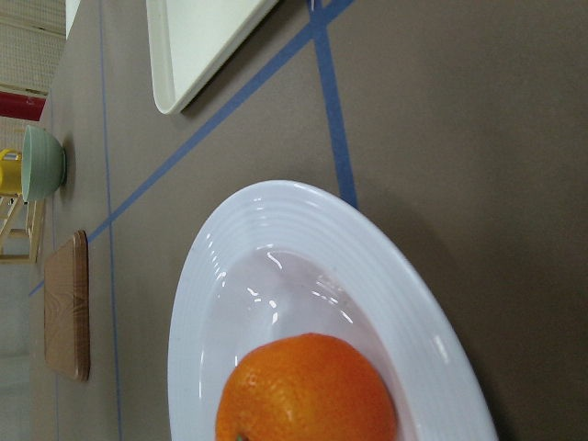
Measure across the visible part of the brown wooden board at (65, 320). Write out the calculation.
Real size ≈ 20.2 cm
Opposite edges: (64, 244), (67, 376)
Apparent size = √((67 − 64)² + (376 − 244)²) = 132 px
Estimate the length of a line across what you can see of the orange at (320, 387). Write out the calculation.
Real size ≈ 6.4 cm
Opposite edges: (224, 387), (385, 387)
Apparent size = 385 − 224 = 161 px
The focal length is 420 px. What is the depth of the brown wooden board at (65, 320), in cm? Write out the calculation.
Depth = focal length × real size ÷ apparent size = 420 × 20.2 ÷ 132 = 64.3 cm
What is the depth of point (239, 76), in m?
0.28
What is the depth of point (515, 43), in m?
0.14
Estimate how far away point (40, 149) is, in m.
0.71
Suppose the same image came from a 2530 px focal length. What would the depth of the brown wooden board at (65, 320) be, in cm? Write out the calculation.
Depth = focal length × real size ÷ apparent size = 2530 × 20.2 ÷ 132 = 387.2 cm
